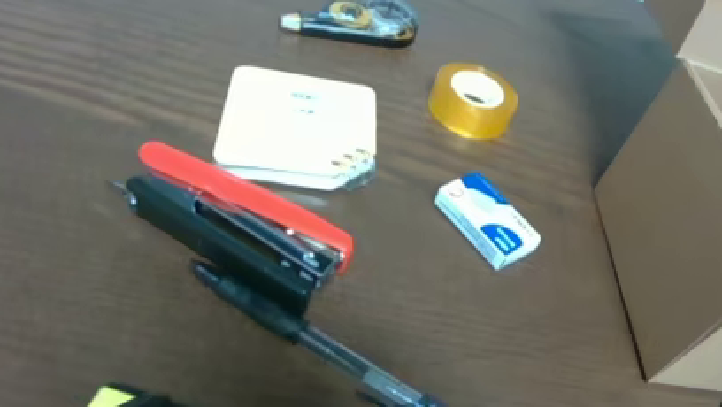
### please estimate depth for the spot at pixel (71, 45)
13.3 inches.

### please estimate depth for the spot at pixel (717, 130)
9.4 inches.

### please estimate depth for the spot at pixel (45, 36)
13.4 inches.

### please estimate depth for the spot at pixel (181, 298)
9.7 inches.

### please estimate depth for the spot at pixel (68, 124)
11.8 inches.

### please estimate depth for the spot at pixel (108, 121)
12.1 inches.

### Measure the straight-line distance from the spot at pixel (45, 36) to the spot at pixel (466, 107).
9.3 inches.

